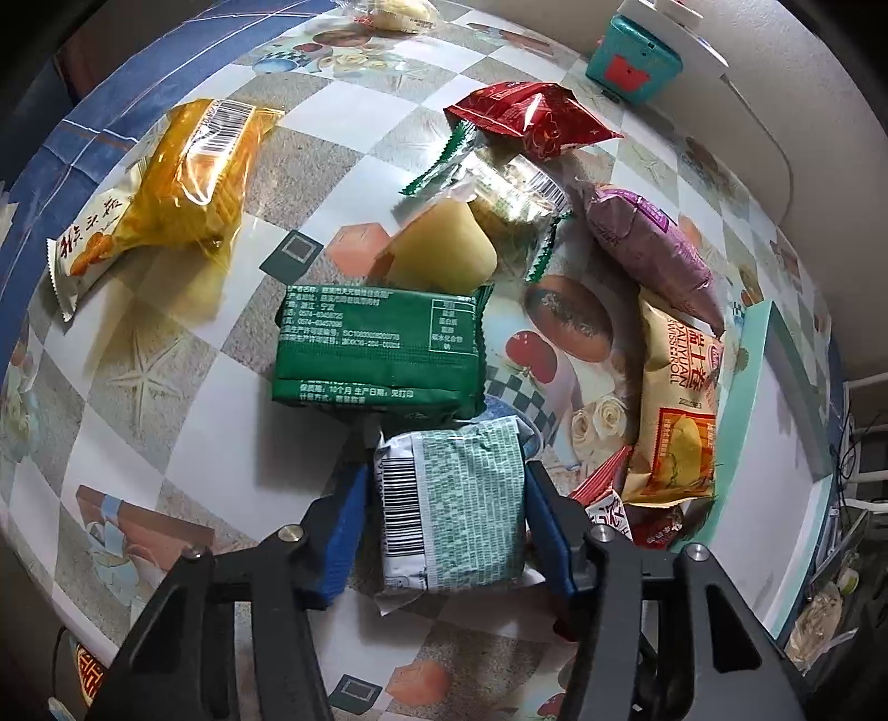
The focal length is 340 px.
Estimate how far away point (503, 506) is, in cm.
10.7
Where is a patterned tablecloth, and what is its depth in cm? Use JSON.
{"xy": [165, 387], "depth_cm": 11.0}
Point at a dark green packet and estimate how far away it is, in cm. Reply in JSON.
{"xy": [377, 348], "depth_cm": 10.9}
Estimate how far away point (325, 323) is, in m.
0.105
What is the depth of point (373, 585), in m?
0.117
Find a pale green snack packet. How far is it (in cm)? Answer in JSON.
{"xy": [455, 505], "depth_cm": 10.5}
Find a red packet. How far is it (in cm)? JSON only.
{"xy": [526, 113], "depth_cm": 13.1}
